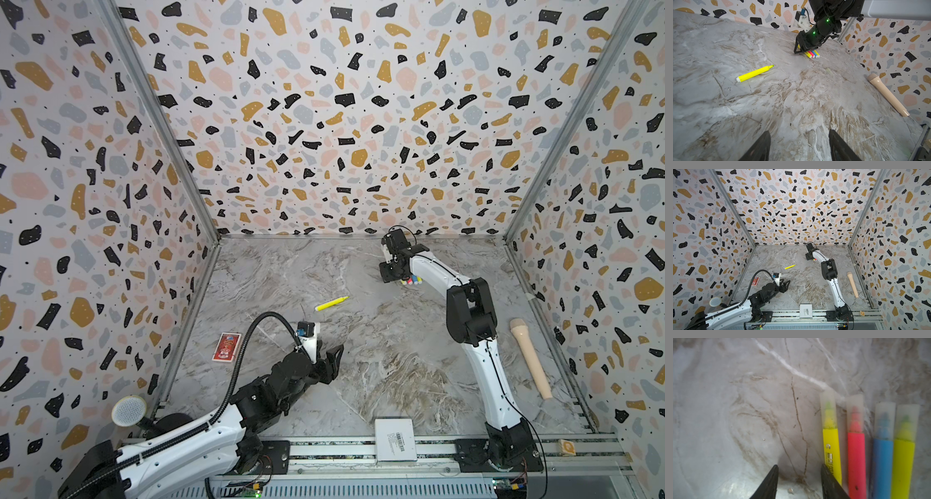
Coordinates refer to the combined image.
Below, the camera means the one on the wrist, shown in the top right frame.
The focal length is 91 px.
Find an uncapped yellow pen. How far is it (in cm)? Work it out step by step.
Position in the image: (754, 73)
Edges: (736, 80), (774, 66)
Apparent size = sqrt((774 - 736)^2 + (80 - 66)^2) = 40 px
Physical size: about 12.1 cm
Distance from the camera = focal length * physical size / apparent size = 91 * 12.1 / 40 = 27.5 cm
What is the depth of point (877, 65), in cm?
61.0
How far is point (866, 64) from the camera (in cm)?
66.2
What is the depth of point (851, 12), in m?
0.227
